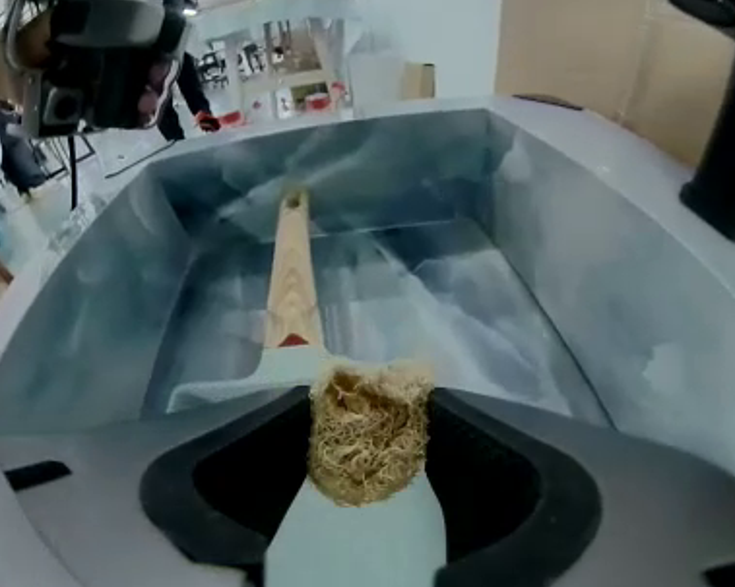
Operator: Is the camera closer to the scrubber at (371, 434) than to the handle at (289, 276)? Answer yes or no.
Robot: Yes.
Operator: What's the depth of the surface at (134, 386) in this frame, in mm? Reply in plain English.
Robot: Seen from the camera, the surface at (134, 386) lies at a depth of 188 millimeters.
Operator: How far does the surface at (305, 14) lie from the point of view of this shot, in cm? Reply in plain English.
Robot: In this image, the depth of the surface at (305, 14) is roughly 72.3 centimeters.
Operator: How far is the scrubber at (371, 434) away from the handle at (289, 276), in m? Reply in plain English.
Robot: The Euclidean distance from the scrubber at (371, 434) to the handle at (289, 276) measures 0.138 meters.
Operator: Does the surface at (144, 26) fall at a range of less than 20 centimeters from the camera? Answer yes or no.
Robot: Yes.
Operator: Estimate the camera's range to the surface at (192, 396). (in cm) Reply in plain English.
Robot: Relative to the camera, the surface at (192, 396) sits at a depth of 17.1 centimeters.
